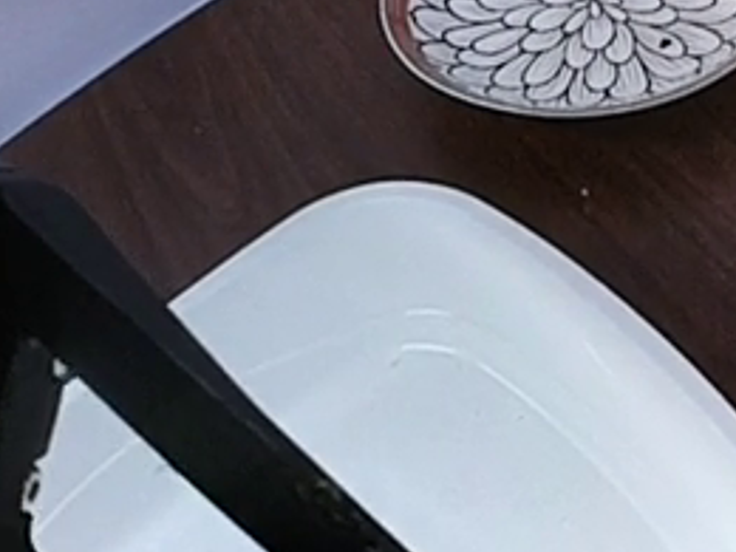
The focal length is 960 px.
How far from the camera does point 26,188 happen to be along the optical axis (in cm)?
11.7

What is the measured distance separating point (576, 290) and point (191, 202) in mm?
256

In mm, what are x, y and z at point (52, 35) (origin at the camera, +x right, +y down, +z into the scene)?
(-202, -156, 584)

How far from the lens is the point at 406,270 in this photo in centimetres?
37.5

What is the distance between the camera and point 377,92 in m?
0.496

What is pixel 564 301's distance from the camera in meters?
0.314

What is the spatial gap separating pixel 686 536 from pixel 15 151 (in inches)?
18.00

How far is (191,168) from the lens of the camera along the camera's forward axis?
51.2cm

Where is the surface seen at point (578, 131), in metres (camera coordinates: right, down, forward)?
(0.098, -0.068, 0.440)

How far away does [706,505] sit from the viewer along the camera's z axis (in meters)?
0.302

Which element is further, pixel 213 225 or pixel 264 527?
pixel 213 225

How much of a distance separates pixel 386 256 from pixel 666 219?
4.95 inches

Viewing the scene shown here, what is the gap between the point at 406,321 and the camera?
39.7cm

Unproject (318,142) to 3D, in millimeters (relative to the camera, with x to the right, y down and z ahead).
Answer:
(-25, -68, 491)

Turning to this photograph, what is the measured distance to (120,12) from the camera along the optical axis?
1.951 ft

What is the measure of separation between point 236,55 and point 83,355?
46.7 cm

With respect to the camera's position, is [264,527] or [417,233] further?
[417,233]

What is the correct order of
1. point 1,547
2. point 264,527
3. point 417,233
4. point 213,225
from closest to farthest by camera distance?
point 1,547 → point 264,527 → point 417,233 → point 213,225

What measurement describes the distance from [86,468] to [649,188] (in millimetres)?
270

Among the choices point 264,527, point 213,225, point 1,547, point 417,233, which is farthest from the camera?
point 213,225

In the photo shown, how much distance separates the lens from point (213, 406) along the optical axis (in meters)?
0.105

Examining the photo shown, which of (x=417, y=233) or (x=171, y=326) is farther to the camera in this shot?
(x=417, y=233)

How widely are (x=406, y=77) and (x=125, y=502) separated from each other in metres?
0.255
